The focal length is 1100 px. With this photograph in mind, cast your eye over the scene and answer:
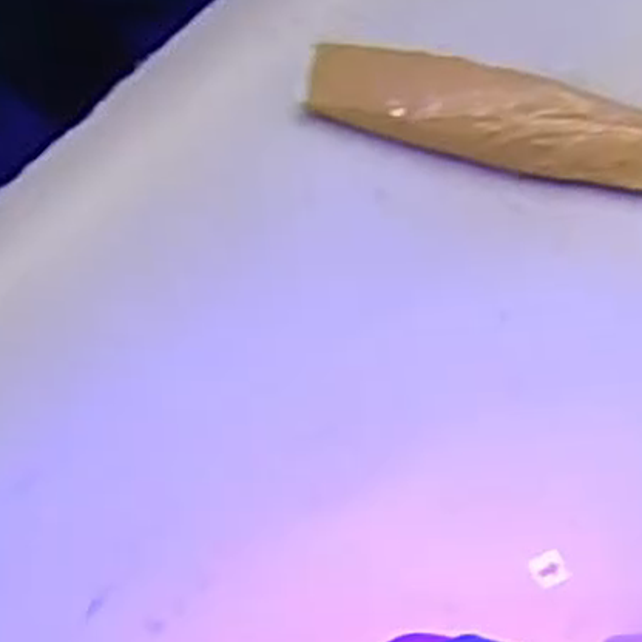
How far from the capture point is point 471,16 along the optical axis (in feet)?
1.34

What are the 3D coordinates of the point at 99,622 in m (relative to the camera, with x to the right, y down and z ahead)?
(-0.066, 0.090, 0.326)

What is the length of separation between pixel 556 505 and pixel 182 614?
4.65 inches

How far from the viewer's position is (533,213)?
370mm

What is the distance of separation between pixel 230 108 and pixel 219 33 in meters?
0.03

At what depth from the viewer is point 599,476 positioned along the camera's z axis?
33.5 cm

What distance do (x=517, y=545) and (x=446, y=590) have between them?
26mm

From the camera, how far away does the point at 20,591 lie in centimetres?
33.1

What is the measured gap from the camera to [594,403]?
343 mm

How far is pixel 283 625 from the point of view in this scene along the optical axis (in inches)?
12.64

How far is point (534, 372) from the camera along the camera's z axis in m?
0.35

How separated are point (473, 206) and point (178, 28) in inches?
5.11

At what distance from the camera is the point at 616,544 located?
326 mm

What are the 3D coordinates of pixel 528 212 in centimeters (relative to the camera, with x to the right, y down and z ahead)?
(6.9, -3.5, 37.0)

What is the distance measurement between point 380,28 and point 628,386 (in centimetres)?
15.8

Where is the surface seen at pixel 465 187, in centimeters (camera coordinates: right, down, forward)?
(4.9, -4.4, 37.7)

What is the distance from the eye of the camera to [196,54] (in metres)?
0.41
